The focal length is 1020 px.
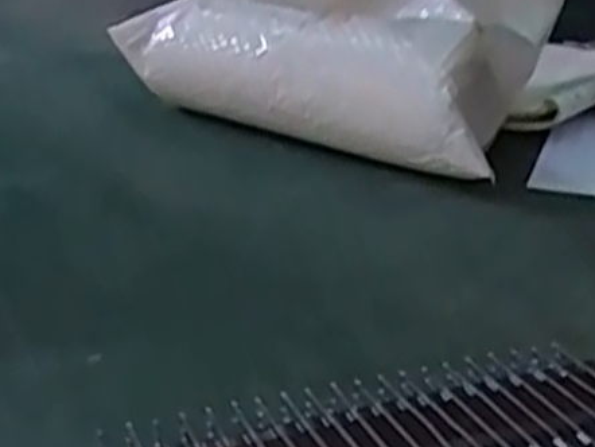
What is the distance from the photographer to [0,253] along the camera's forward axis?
0.868 m

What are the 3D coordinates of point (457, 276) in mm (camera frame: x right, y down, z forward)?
(104, 35, 668)

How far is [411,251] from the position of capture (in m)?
0.704

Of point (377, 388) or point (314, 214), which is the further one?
point (314, 214)

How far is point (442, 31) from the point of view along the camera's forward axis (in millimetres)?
798

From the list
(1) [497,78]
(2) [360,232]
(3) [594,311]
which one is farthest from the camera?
(1) [497,78]

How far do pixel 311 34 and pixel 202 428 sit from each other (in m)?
0.442

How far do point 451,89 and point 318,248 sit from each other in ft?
0.499

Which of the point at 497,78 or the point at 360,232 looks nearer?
the point at 360,232

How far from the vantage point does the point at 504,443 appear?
441 millimetres

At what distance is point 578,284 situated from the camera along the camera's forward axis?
644 millimetres

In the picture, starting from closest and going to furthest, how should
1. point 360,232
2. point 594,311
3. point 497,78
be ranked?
1. point 594,311
2. point 360,232
3. point 497,78

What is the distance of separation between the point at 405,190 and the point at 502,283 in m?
0.147

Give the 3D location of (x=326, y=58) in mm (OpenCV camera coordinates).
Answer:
(23, -131, 809)

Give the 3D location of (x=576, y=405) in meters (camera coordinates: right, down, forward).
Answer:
(0.127, 0.083, 0.467)

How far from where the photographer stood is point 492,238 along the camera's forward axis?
2.302 feet

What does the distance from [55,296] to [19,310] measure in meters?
0.034

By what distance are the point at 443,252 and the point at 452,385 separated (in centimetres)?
21.6

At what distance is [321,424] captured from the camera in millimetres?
454

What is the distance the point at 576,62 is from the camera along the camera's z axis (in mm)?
1065

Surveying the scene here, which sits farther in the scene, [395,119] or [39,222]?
[39,222]

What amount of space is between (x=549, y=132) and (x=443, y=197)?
0.533 feet

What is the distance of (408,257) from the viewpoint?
697 millimetres
